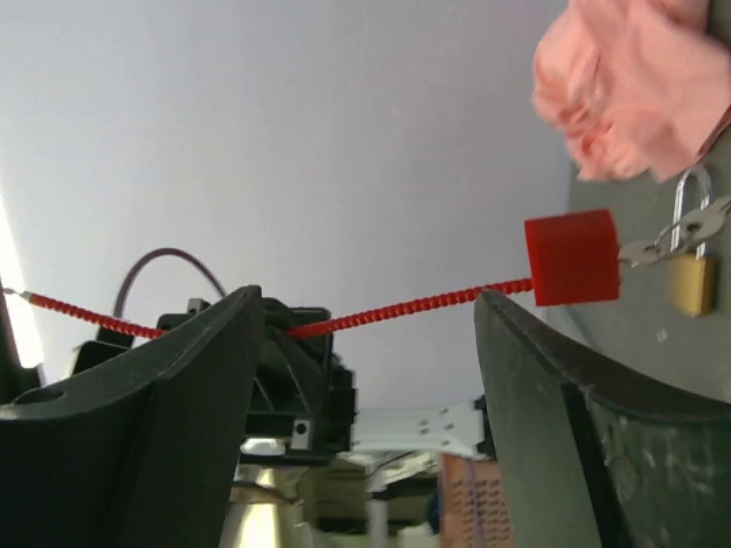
Input: Please report the distance between the lens and the brass padlock at (690, 284). Reply in plain English.
Output: Its depth is about 41.3 cm.
Input: Please report the distance between the lens and the red padlock at (572, 247). Reply in plain English.
Output: Its depth is about 18.8 cm.
Input: How wide must the gripper open to fit around the red padlock at (572, 247)? Reply in plain English.
Output: 2.9 cm
